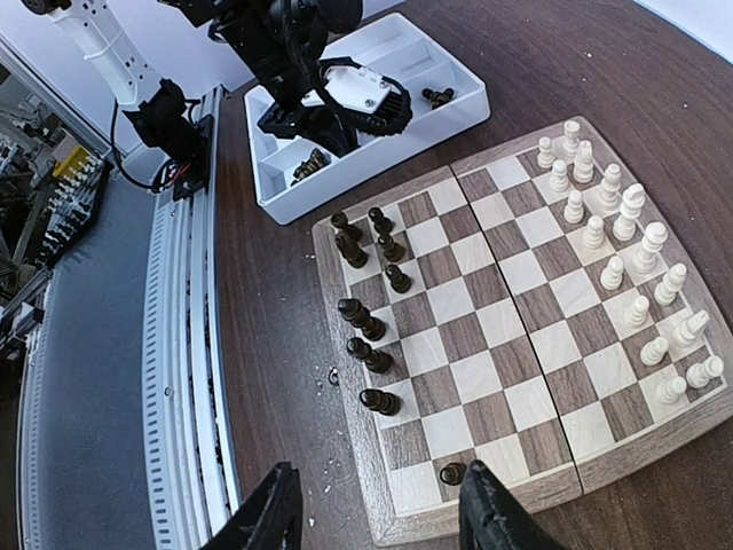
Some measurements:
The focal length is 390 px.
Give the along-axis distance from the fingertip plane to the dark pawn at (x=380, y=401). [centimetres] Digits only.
12.4

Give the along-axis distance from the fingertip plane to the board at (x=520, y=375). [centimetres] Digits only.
13.1

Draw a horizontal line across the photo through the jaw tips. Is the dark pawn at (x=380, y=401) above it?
yes

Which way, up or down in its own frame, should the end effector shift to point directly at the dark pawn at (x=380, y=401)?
down

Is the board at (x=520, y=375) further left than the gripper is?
no

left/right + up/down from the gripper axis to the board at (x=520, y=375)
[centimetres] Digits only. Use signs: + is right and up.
9.6, -7.2

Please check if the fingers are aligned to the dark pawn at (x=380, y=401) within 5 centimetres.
no

